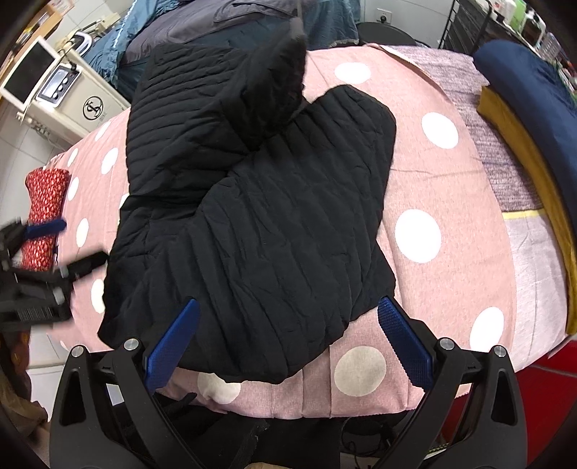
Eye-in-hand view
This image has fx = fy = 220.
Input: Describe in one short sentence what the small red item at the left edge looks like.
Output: It looks like a small red patterned cushion or pouch.
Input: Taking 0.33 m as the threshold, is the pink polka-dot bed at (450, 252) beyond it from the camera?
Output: no
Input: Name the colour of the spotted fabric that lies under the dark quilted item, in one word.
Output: Pink
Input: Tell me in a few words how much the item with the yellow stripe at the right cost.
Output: Can't tell from the photo.
